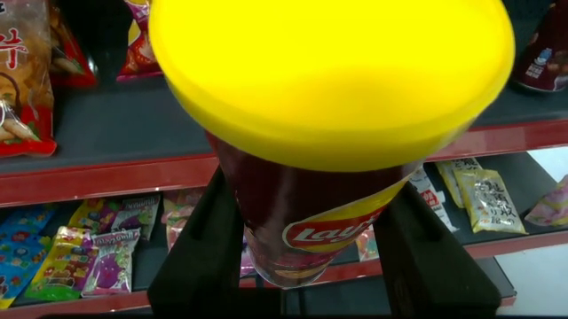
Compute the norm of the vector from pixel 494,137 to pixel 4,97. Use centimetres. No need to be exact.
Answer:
58 cm
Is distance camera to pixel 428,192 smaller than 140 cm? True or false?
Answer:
True
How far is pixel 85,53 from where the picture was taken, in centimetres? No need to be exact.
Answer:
44 cm
